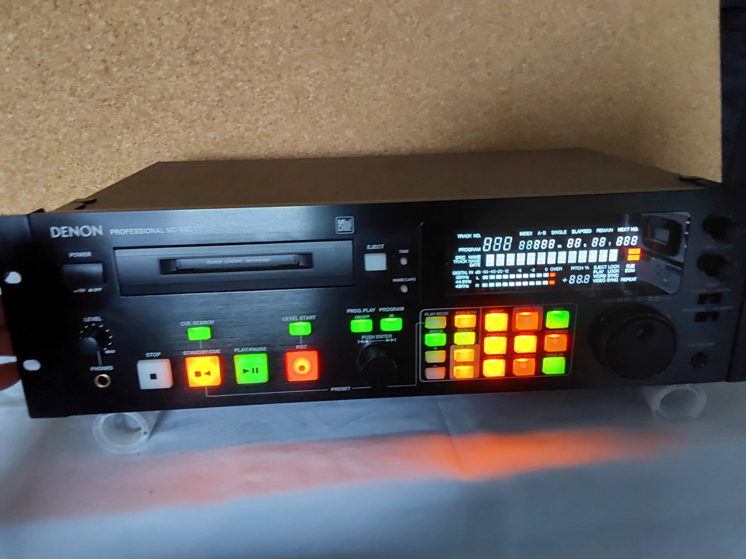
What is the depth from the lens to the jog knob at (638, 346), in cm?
38.7
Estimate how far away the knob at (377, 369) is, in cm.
38.5
